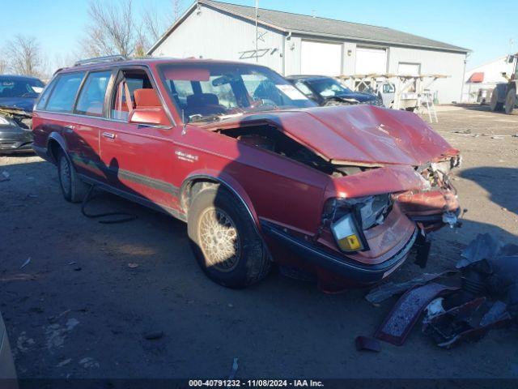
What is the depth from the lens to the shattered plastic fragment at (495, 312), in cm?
261.5
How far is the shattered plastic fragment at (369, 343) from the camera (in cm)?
253.9
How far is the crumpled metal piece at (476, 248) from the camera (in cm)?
322.5
